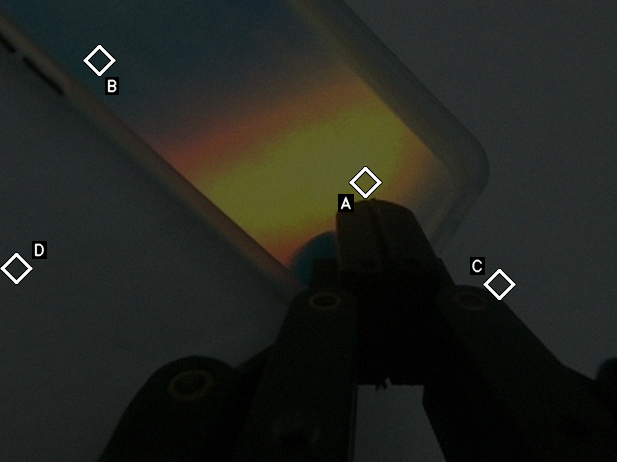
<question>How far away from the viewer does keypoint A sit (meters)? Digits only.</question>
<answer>0.108</answer>
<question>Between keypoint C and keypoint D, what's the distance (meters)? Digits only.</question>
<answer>0.129</answer>
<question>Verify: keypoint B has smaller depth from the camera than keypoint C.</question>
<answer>Yes.</answer>
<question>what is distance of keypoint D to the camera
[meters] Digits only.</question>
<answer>0.091</answer>
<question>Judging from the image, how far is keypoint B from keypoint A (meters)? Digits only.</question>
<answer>0.074</answer>
